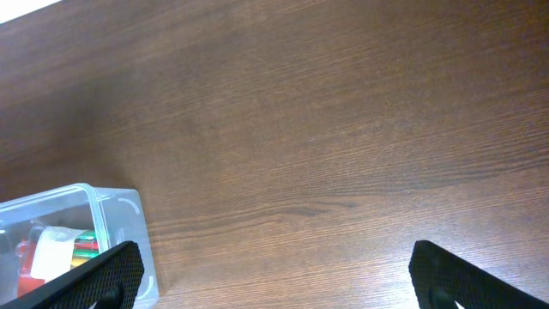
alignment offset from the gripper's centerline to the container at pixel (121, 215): Left: 19 centimeters, down: 14 centimeters.
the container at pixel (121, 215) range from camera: 35 centimeters.
